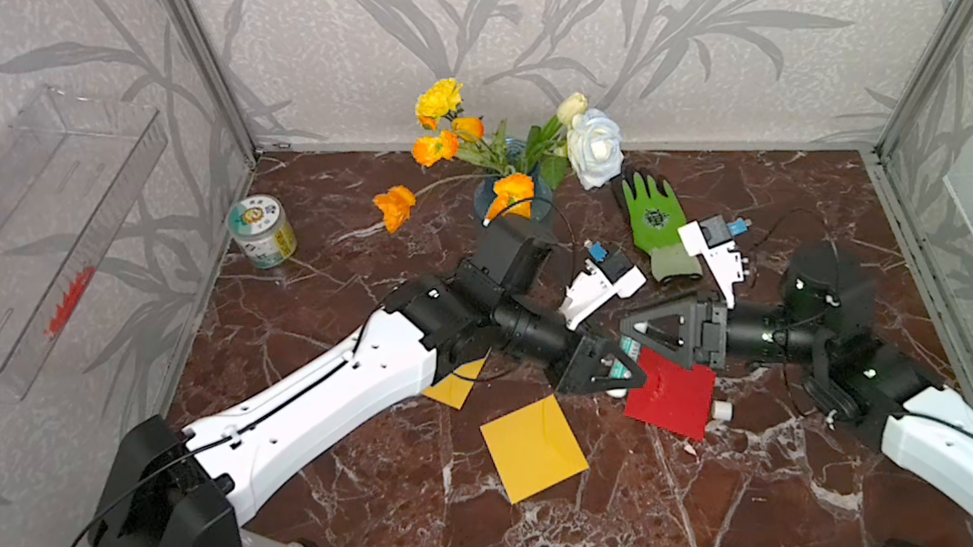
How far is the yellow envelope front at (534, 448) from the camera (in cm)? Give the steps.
Physical size ≈ 10.7 cm
Edges: (518, 409), (551, 486)
Apparent size = √((551 − 518)² + (486 − 409)²) = 84 px
Focal length ≈ 670 px
Depth = focal length × physical size ÷ apparent size = 670 × 10.7 ÷ 84 = 85.3 cm
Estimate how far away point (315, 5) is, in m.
1.05
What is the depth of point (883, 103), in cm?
120.2
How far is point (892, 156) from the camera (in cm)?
125.2
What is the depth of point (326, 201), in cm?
115.7
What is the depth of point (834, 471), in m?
0.86
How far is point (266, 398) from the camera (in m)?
0.47
